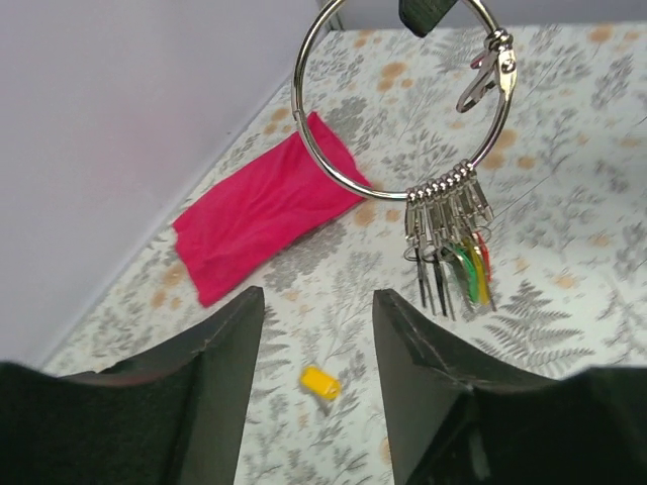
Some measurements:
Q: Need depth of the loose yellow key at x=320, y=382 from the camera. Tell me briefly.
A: Close to 16.5 in.
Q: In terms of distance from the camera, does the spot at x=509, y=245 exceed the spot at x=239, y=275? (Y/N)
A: N
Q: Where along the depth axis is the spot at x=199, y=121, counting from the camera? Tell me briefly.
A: Depth: 28.3 in.
